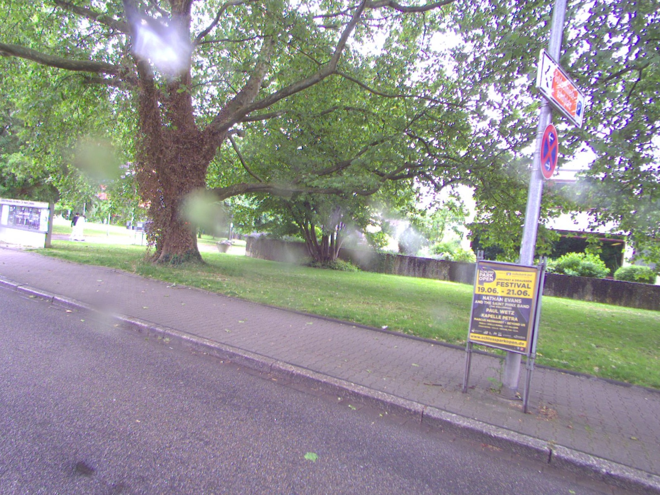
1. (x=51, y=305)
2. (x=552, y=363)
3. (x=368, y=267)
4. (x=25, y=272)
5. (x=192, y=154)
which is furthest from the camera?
(x=368, y=267)

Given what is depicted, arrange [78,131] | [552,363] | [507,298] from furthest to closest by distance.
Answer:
[78,131], [552,363], [507,298]

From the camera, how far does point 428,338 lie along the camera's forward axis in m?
7.35

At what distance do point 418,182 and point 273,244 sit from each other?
1501 cm

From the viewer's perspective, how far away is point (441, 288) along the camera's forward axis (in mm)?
18663

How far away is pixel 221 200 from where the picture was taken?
13696 mm

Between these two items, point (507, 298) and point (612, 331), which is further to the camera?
point (612, 331)

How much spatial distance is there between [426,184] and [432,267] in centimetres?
876

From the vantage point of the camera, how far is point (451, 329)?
7931 mm

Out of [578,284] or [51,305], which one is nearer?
[51,305]

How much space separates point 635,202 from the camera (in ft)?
43.9

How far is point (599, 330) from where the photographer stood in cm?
1085

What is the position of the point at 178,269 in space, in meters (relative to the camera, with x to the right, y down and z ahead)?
(-4.77, 0.65, 12.48)

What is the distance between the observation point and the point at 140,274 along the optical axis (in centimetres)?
1116

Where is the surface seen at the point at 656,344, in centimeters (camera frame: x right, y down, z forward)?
(736, 211, 961)

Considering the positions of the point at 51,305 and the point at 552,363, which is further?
the point at 51,305

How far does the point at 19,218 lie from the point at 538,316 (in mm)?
19755

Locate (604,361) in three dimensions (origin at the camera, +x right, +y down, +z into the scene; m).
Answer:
(4.37, 1.76, 6.76)

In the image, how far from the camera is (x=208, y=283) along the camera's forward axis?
10708 millimetres

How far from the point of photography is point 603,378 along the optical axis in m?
6.07

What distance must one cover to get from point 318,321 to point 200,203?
736cm

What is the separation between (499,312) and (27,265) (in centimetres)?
1253

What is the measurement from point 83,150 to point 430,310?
1606cm
